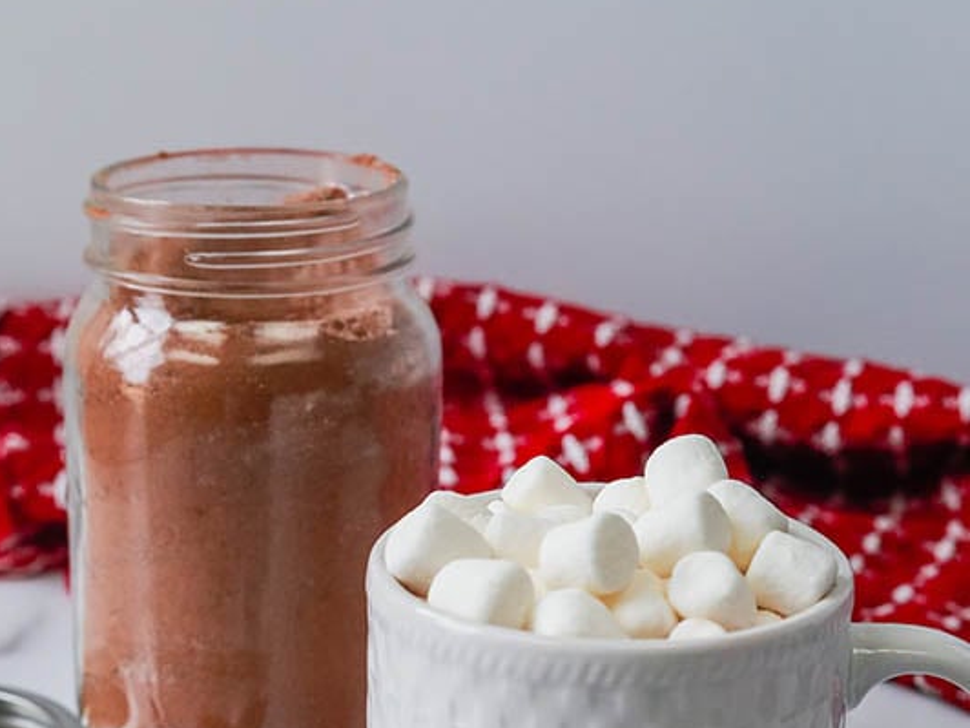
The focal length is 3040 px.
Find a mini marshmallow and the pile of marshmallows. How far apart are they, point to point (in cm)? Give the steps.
Mini marshmallow: at (429, 542), depth ~ 56.4 cm
Pile of marshmallows: at (615, 551), depth ~ 54.7 cm
Difference in the image plane ~ 3.3 cm
Depth difference = 56.4 - 54.7 = 1.7 cm
Total distance = sqrt(difference in the image plane**2 + depth difference**2) = sqrt(3.3**2 + 1.7**2) = 3.7 cm
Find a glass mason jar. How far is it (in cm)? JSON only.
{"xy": [241, 462], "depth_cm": 66.4}
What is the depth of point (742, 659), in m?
0.542
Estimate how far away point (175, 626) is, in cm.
67.9
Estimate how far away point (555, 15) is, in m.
0.905
